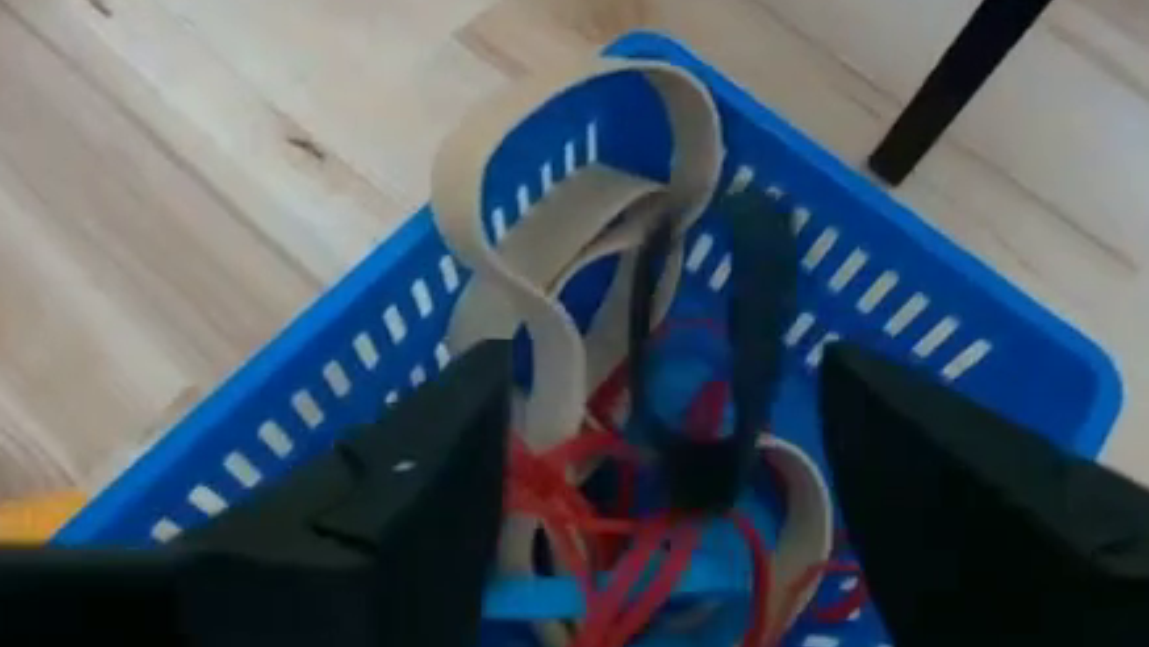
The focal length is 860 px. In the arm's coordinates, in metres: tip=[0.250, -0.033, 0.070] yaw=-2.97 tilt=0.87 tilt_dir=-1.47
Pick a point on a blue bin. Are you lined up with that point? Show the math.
Blue bin: at (897, 293)
Going straight down, the gripper lands at: (621, 466)
Error right in the picture ~ 0.054 m
Error up in the picture ~ 0.033 m
Picture right, in the arm's axes = (cos(yaw), sin(yaw)) = (cos(-2.97), sin(-2.97)) = (-0.985, -0.171)
Picture up, in the arm's axes = (-sin(yaw), cos(yaw)) = (0.171, -0.985)
Move = error right * picture right + error up * picture up = 0.054 * (-0.985, -0.171) + 0.033 * (0.171, -0.985) = (-0.048, -0.042) m
Target = tip + move = (0.250, -0.033) + (-0.048, -0.042) = (0.202, -0.075) m
Length of the move = sqrt((-0.048)**2 + (-0.042)**2) = 0.064 m
Lined up (within 0.02 m)? 0.064 >= 0.02, so no
